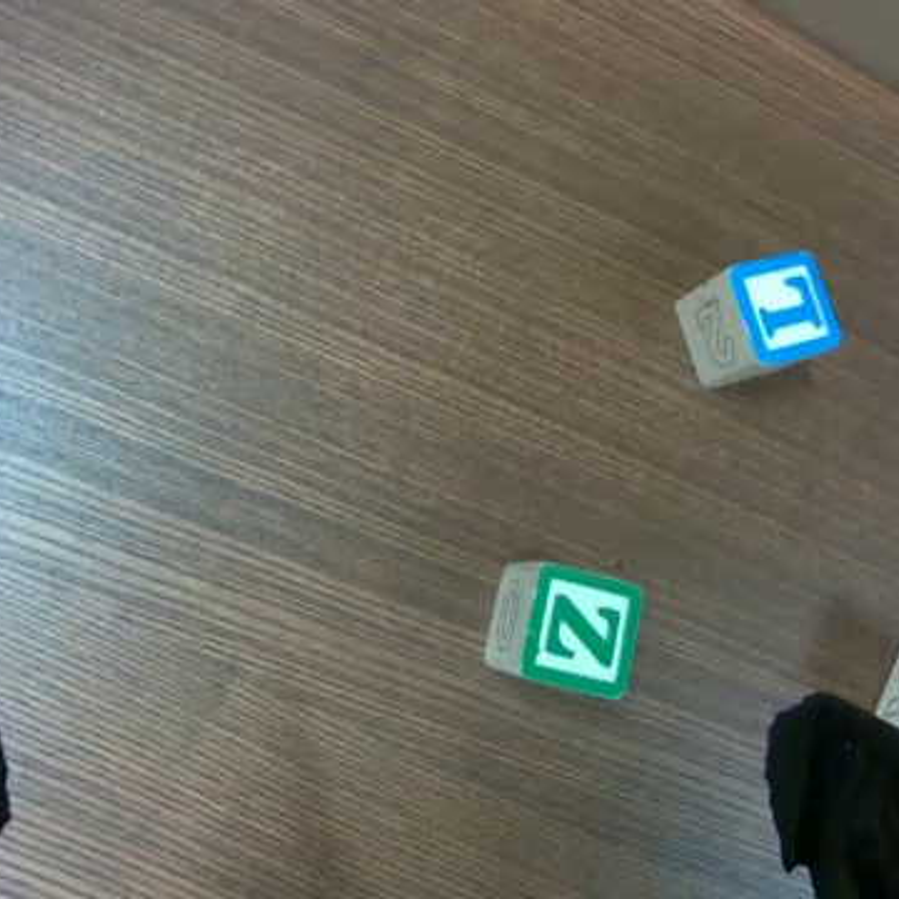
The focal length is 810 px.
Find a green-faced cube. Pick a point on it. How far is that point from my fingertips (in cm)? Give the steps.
Where the fingertips would meet: at (395, 738), depth ≈ 9.5 cm
Green-faced cube: at (563, 628), depth ≈ 20.8 cm
Ahead = object depth - fingertip depth = 20.8 - 9.5 = 11.3 cm
Right of the fingertips ≈ 4.2 cm
Down from the fingertips ≈ 1.1 cm
Total distance = √(ahead² + right² + down²) = √(11.3² + 4.2² + 1.1²) = 12.1 cm
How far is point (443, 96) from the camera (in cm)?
26.5
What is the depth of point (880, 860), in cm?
8.1
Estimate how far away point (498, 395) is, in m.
0.250
